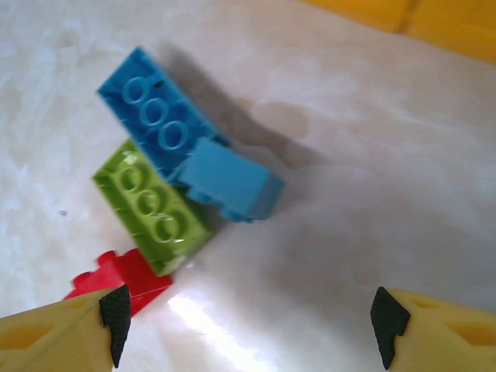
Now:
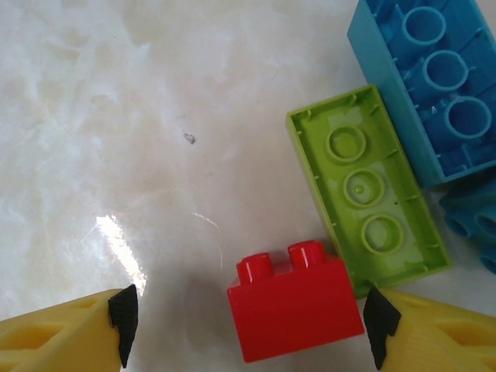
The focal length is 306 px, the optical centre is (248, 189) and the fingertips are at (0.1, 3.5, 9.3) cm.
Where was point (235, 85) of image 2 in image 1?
[77, 167]
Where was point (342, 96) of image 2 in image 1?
[117, 150]
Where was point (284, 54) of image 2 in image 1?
[98, 133]
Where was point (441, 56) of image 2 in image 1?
[149, 104]
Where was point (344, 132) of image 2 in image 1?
[130, 171]
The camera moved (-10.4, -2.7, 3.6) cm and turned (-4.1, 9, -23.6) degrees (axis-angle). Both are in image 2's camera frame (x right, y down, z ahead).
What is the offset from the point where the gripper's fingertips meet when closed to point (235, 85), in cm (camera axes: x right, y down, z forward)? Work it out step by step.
Same point in image 1: (77, 167)
Lens distortion: small
Without the rotation = (77, 167) rotated by (4.1, -9, 23.6) degrees = (37, 56)
Shift in x = 37 - 235 = -198 px
Pixels from centre = 37 - 248 = -211 px
Depth = (focal length * move right - pixels from centre * move ahead) / shift = (306 * (-10.4) - (-211) * 3.6) / (-198) = (-3182.4 - (-759.6)) / (-198) = -2422.8 / (-198) = 12.2 cm
Right of the camera = (x - centre x) * depth / focal length = (235 - 248) * 12.2 / 306 = -0.5 cm
Down from the camera = (y - centre y) * depth / focal length = (85 - 189) * 12.2 / 306 = -4.1 cm
Offset = (right, down, depth) - fingertips = (-0.5, -4.1, 12.2) - (0.1, 3.5, 9.3) = (-0.6, -7.6, 2.9) cm
If I closed now, would that point be between the fingertips? no
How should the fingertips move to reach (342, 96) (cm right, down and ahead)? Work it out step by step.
Same point in image 1: (117, 150)
Lens distortion: small
Without the rotation = (117, 150) rotated by (4.1, -9, 23.6) degrees = (89, 59)
Shift in x = 89 - 342 = -253 px
Pixels from centre = 89 - 248 = -159 px
Depth = (focal length * move right - pixels from centre * move ahead) / shift = (306 * (-10.4) - (-159) * 3.6) / (-253) = (-3182.4 - (-572.4)) / (-253) = -2610 / (-253) = 10.3 cm
Right of the camera = (x - centre x) * depth / focal length = (342 - 248) * 10.3 / 306 = 3.2 cm
Down from the camera = (y - centre y) * depth / focal length = (96 - 189) * 10.3 / 306 = -3.1 cm
Offset = (right, down, depth) - fingertips = (3.2, -3.1, 10.3) - (0.1, 3.5, 9.3) = (3.1, -6.6, 1.0) cm
If I closed now, would that point be between the fingertips? no
